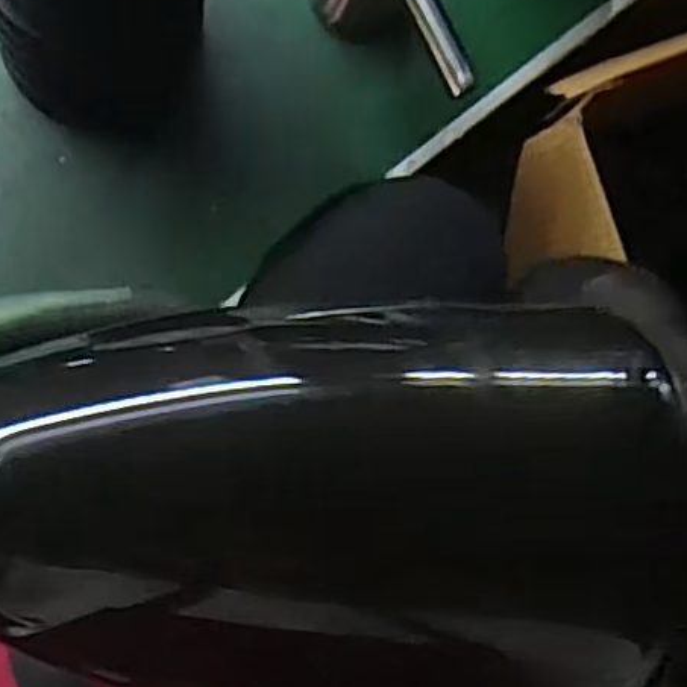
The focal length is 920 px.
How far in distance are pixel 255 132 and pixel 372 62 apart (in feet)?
0.27

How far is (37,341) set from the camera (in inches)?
11.22

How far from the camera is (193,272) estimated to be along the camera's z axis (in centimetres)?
59.1

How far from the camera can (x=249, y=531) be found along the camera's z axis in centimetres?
31.7

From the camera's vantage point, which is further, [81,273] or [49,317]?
[81,273]

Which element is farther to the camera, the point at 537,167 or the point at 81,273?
the point at 537,167

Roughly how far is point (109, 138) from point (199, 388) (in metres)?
0.32

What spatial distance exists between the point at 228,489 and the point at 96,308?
76 mm

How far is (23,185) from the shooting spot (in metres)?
0.57

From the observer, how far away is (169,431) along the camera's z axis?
307mm

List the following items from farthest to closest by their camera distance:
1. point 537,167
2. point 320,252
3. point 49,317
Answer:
point 537,167, point 320,252, point 49,317

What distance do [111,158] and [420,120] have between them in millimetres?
193

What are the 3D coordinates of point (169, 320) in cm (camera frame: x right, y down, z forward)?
(-6.0, -0.8, 31.2)

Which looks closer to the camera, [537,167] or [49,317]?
[49,317]

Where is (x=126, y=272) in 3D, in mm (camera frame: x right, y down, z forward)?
(-138, -45, 581)

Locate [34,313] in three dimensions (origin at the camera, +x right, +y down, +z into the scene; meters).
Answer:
(-0.100, -0.010, 0.288)

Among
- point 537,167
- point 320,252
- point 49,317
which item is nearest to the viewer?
point 49,317

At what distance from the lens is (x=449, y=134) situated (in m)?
0.61

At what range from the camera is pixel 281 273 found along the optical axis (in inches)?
21.47

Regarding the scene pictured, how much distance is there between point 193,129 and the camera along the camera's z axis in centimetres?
59.3

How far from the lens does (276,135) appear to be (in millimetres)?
604

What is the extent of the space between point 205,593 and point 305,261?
272mm

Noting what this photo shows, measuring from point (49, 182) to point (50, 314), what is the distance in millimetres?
309
